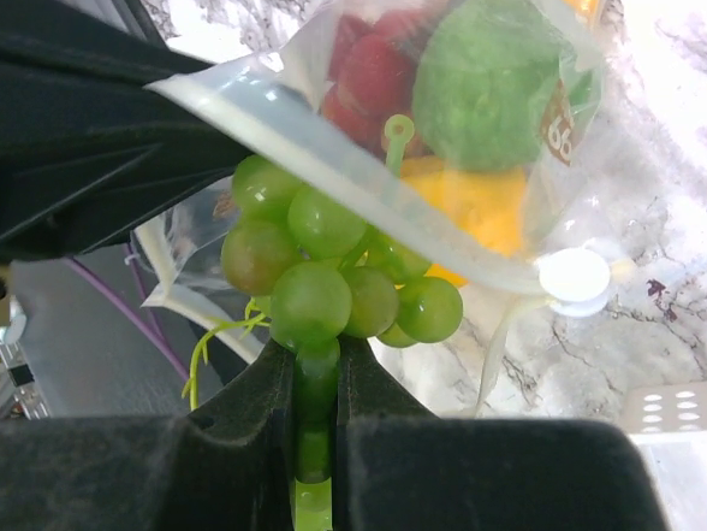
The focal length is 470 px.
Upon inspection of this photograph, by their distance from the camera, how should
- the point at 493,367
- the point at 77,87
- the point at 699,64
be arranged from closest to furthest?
the point at 77,87 → the point at 699,64 → the point at 493,367

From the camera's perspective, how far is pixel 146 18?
46.1cm

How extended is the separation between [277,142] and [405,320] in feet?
0.207

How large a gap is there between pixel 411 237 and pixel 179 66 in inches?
2.45

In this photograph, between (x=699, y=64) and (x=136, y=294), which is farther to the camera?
(x=136, y=294)

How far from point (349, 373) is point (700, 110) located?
10.10 inches

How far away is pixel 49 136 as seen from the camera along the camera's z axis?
86mm

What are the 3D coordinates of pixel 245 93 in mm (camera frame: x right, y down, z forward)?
(-22, -34, 94)

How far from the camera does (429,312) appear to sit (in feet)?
0.420

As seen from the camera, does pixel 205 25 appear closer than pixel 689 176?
No

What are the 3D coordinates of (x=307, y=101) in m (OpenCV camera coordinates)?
(-0.010, -0.036, 0.103)

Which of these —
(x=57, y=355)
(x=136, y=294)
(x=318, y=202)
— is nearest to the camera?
(x=318, y=202)

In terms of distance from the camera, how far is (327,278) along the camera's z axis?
10.9 centimetres

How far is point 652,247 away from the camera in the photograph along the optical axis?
26.5 centimetres

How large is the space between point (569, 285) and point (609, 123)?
0.648ft

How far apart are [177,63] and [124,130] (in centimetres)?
1.9

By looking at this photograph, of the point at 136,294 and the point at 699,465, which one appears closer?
the point at 699,465

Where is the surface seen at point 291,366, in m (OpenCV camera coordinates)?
(-0.013, 0.022, 0.101)

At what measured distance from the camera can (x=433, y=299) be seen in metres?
0.129

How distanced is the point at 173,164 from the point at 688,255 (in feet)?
0.879

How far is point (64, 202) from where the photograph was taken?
4.29 inches

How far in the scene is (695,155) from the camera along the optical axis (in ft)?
0.817

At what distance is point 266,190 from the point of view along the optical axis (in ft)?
0.403
